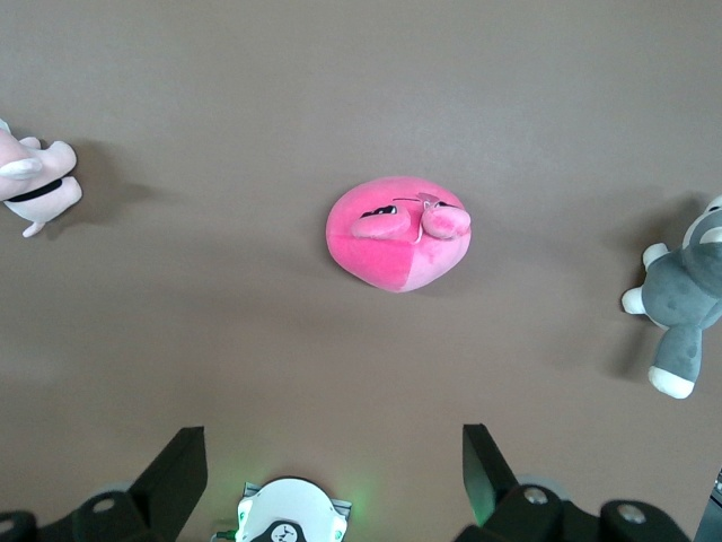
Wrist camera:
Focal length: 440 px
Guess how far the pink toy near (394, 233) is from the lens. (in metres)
0.481 metres.
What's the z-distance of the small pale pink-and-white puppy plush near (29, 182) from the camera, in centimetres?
56.4 centimetres.
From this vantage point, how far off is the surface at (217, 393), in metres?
0.716 metres.
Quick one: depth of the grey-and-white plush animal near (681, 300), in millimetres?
575 millimetres.
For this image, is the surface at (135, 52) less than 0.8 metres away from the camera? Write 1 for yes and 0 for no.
1
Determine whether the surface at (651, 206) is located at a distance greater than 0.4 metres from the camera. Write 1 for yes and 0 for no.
1
